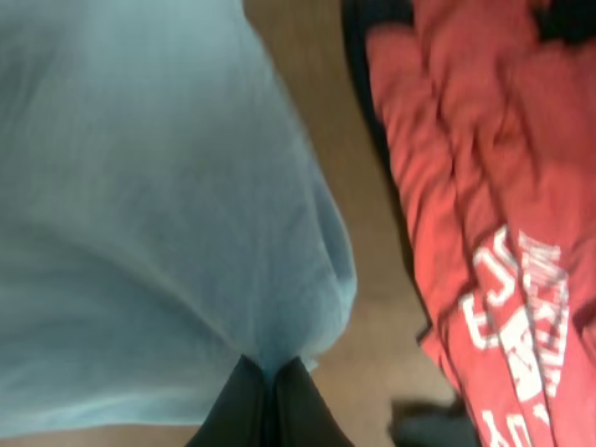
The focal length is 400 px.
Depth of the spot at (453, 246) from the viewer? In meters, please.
0.413
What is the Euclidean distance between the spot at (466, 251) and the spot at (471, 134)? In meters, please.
0.117
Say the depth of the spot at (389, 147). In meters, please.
0.431
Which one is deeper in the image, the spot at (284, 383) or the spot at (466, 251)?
spot at (466, 251)
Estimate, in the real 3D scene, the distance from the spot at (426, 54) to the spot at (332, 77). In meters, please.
0.103
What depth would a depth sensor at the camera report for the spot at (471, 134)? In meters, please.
0.416
